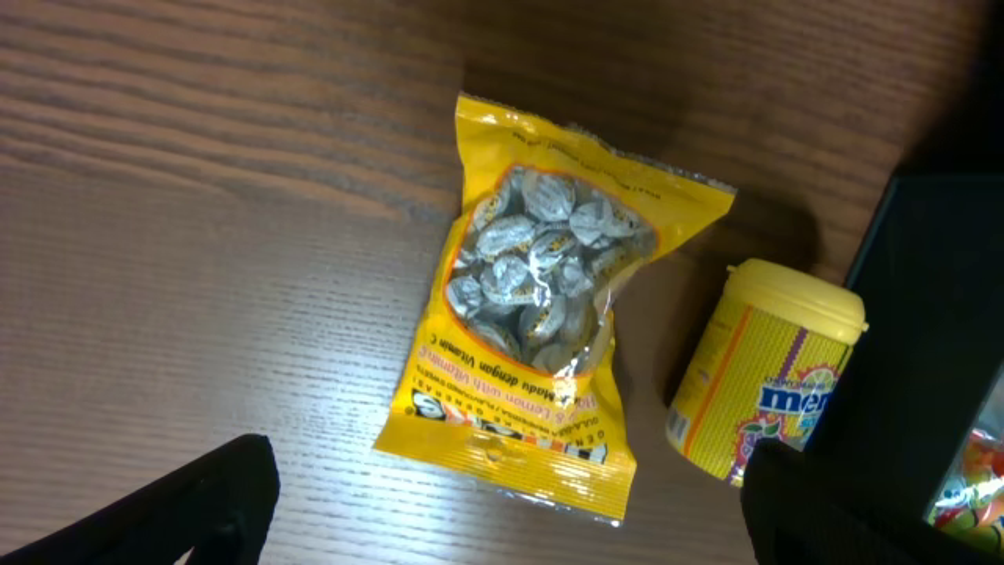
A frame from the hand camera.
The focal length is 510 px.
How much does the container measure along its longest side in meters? 0.092 metres
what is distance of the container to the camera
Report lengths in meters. 0.203 metres
